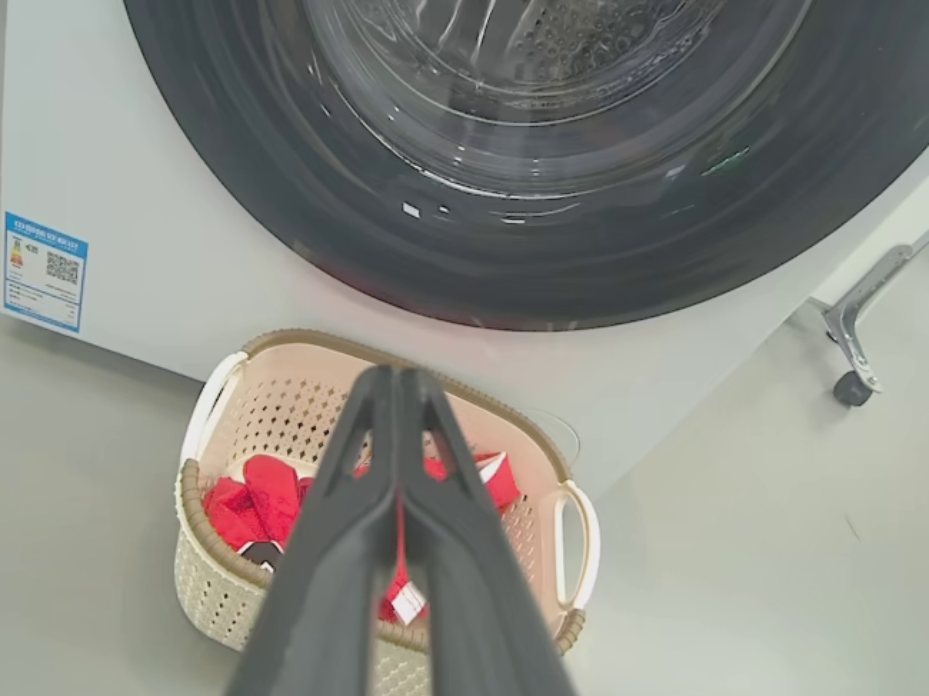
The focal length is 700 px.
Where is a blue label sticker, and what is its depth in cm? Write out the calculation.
Location: (45, 273)
Edge pixels: (2, 269), (85, 276)
Size in the image = √((85 − 2)² + (276 − 269)²) = 83 px
Actual size ≈ 6.9 cm
Distance = focal length × actual size ÷ size in the image = 700 × 6.9 ÷ 83 = 58.2 cm
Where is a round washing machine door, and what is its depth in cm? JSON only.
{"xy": [216, 77], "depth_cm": 41.6}
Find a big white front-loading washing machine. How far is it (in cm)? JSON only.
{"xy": [115, 195], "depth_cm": 50.1}
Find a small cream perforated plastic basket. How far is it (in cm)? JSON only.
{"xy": [206, 602], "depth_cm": 40.3}
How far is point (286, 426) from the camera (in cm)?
57.9
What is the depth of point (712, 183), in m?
0.418
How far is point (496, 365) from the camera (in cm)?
56.0
